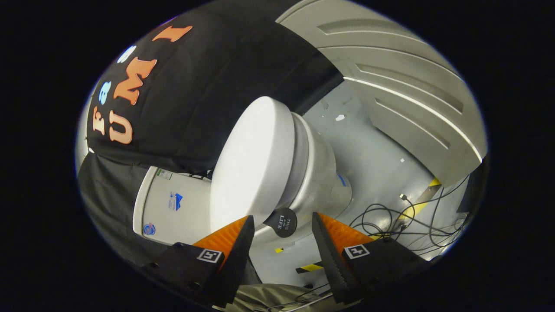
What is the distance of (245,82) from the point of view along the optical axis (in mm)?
575

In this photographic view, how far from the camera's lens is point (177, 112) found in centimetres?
57.1

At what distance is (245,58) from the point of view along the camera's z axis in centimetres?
46.9

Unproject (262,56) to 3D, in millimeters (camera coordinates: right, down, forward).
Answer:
(-91, -566, 478)

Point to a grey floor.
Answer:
(373, 160)

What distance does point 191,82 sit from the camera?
47.9cm

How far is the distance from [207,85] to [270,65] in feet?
1.064

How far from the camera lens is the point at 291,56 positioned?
0.506 m

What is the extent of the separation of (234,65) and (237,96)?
0.643 feet

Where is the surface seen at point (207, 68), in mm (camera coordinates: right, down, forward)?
(-346, -502, 455)

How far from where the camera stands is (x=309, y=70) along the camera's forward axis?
58.3cm

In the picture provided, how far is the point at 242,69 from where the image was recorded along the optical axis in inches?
20.32

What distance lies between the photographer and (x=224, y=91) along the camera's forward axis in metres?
0.583
